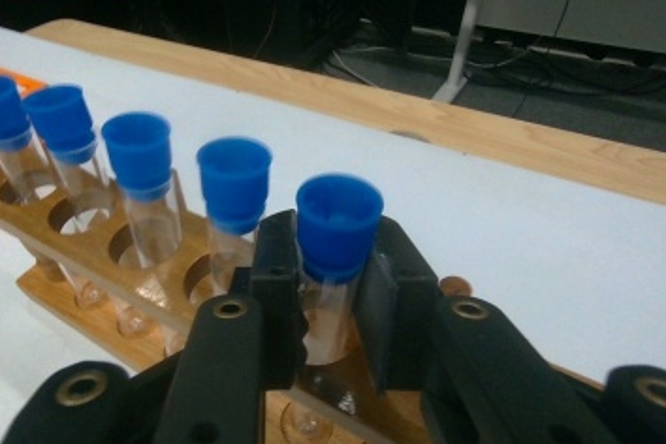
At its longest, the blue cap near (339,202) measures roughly 20 mm.
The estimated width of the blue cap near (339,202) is 14 mm.
